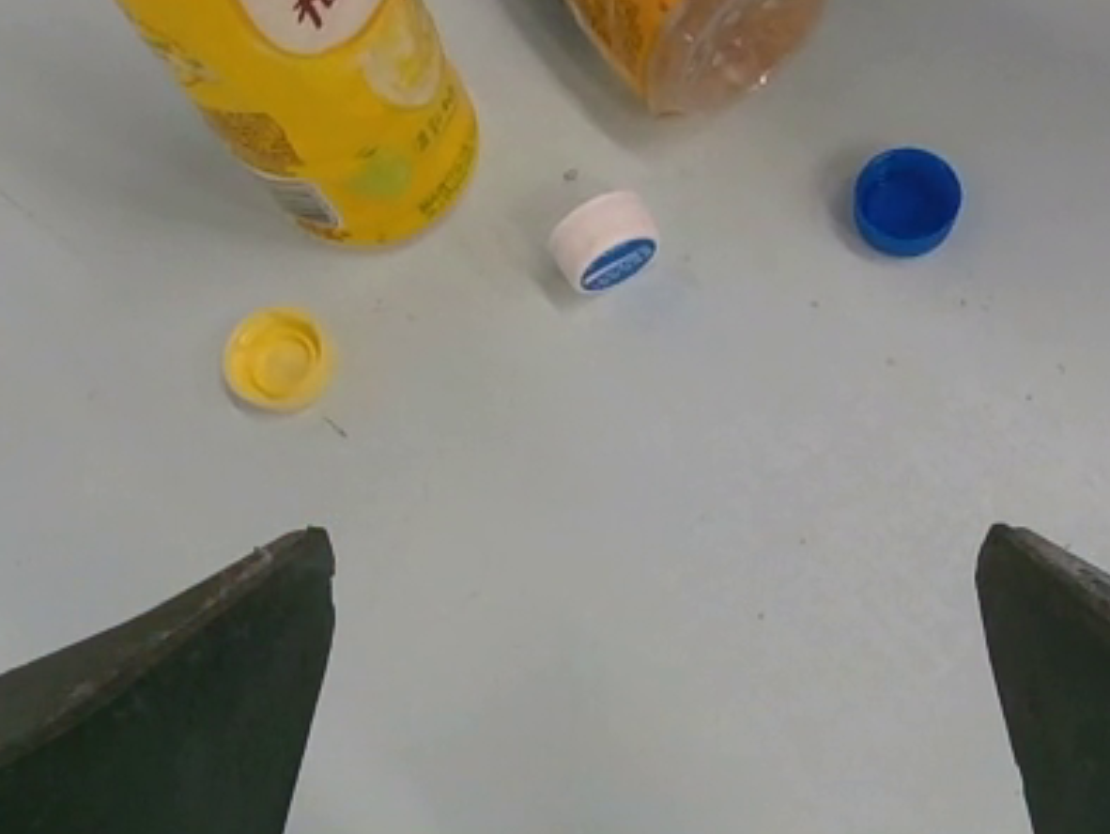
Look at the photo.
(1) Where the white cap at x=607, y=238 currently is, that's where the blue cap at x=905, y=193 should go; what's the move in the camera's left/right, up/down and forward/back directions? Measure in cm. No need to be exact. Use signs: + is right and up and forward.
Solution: (-9, -2, -2)
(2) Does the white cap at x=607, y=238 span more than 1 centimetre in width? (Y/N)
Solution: Y
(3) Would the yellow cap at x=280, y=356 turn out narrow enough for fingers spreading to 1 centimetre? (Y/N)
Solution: N
